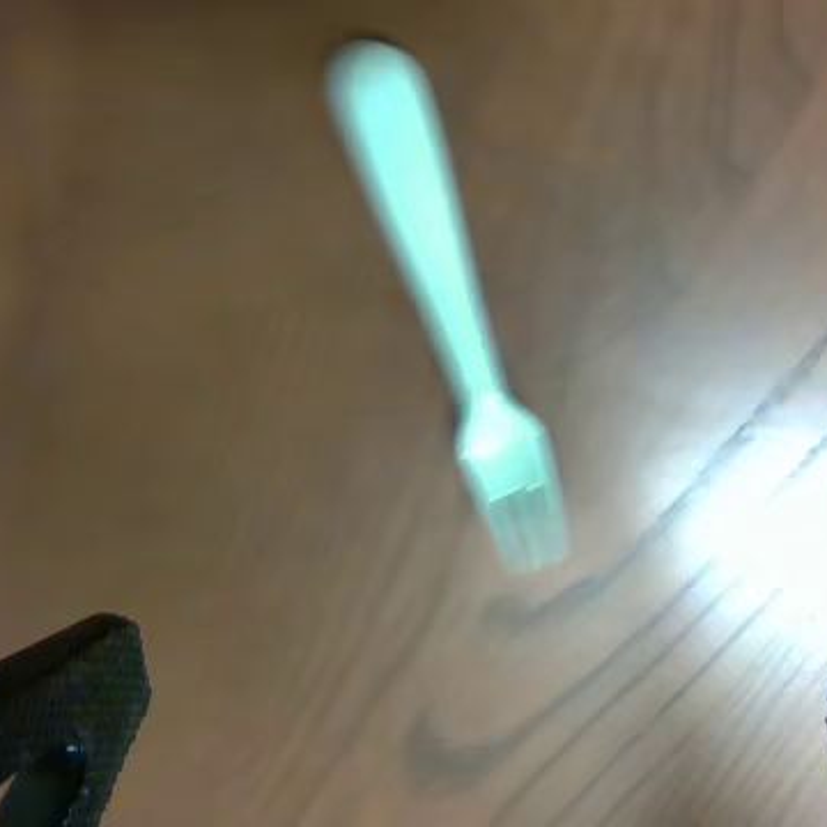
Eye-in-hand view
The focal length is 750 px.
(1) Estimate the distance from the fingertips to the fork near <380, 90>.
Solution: That's about 157 millimeters.
